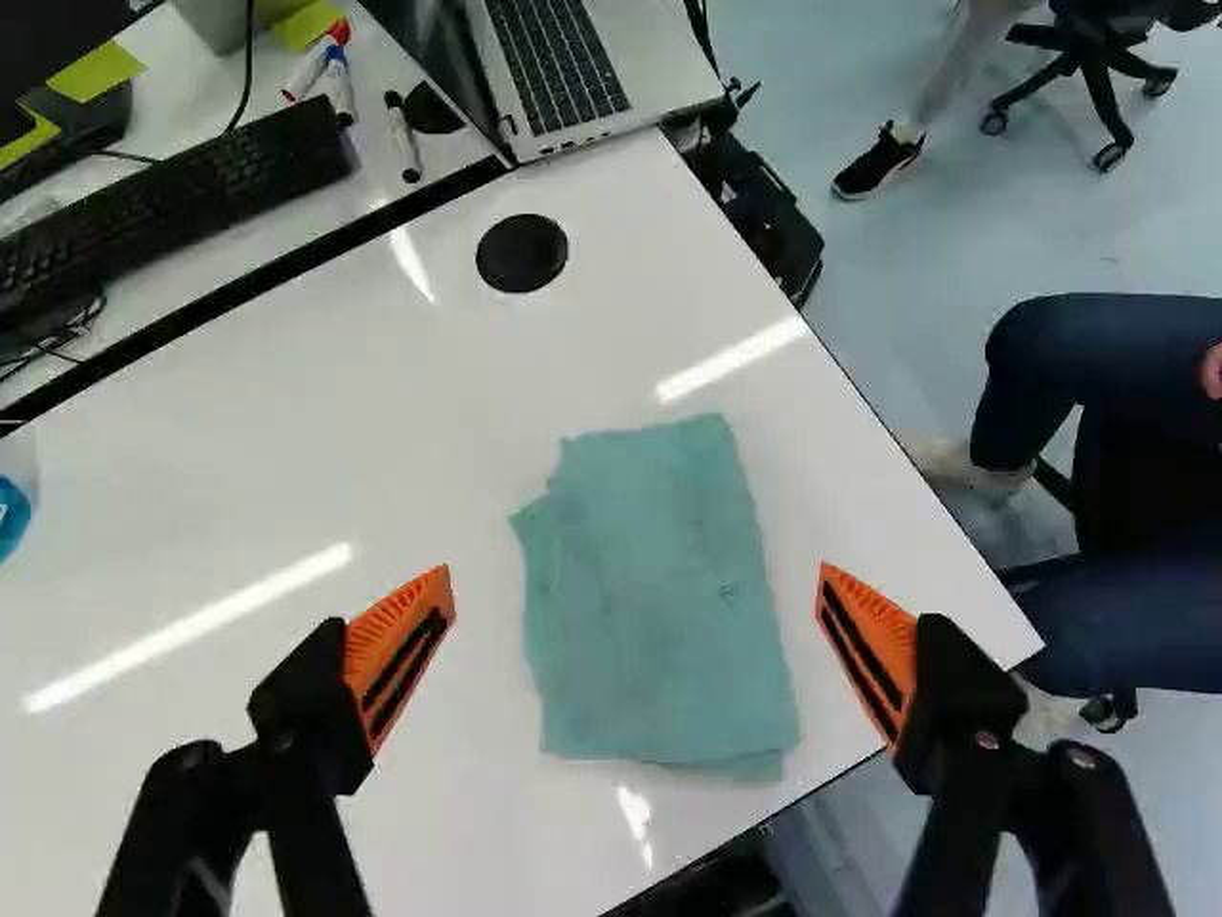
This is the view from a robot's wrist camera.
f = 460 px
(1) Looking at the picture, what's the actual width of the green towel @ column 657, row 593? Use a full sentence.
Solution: The green towel @ column 657, row 593 measures 18.4 centimeters across.
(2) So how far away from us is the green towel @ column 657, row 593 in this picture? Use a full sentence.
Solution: Relative to the camera, the green towel @ column 657, row 593 sits at a depth of 33.1 centimeters.
